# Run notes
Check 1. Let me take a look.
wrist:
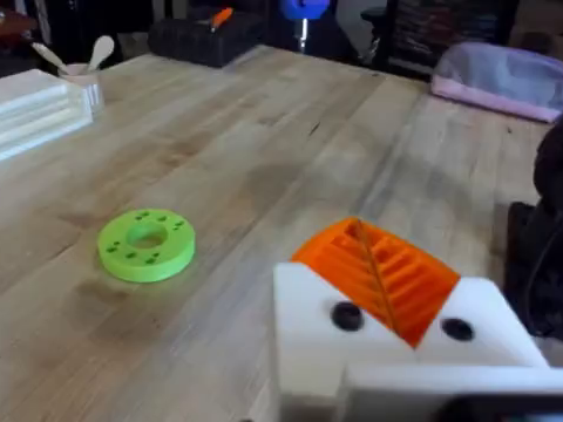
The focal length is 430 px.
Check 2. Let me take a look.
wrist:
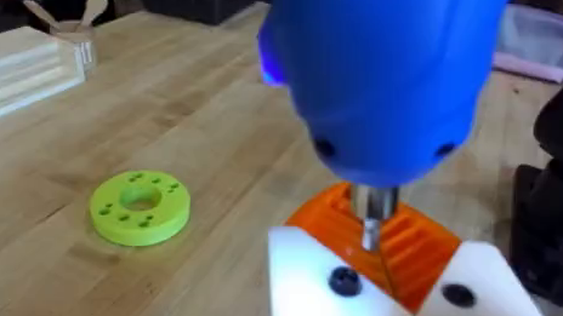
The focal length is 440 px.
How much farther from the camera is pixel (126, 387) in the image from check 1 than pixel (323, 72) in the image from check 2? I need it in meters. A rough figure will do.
0.20 m

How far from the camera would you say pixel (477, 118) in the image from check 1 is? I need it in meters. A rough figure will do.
about 0.76 m

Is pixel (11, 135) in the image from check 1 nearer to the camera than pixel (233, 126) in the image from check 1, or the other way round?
pixel (11, 135) in the image from check 1

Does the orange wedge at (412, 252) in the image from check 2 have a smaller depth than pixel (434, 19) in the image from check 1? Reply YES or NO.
YES

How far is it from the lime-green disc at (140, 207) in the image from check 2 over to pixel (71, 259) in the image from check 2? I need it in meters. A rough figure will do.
about 0.08 m

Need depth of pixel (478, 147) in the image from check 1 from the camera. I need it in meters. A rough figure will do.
about 0.67 m

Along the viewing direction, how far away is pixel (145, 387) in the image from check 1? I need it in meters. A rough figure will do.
about 0.30 m

